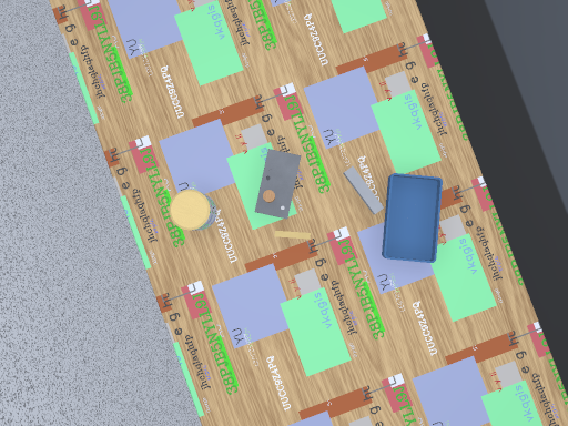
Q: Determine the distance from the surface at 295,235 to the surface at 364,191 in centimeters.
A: About 16.3 cm.
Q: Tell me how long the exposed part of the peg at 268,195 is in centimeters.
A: About 2.9 cm.
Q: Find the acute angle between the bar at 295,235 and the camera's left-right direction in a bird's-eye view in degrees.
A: About 4°.
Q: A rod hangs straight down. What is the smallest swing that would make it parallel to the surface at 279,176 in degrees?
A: About 90°.
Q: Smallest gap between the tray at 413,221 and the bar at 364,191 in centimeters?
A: About 0.7 cm.
